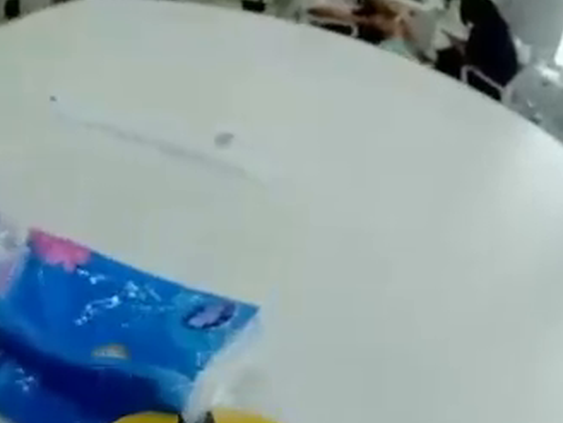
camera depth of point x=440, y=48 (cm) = 213.1
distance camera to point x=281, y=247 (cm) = 22.1
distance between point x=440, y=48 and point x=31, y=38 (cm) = 238.7
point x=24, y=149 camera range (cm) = 24.6
